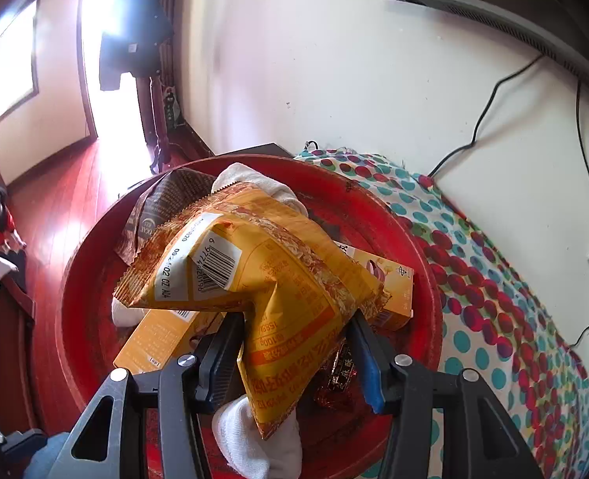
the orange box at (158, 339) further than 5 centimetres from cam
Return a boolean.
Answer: True
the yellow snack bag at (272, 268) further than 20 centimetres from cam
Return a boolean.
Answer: False
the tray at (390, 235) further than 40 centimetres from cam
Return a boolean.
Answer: False
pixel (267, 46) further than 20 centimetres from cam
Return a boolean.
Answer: True
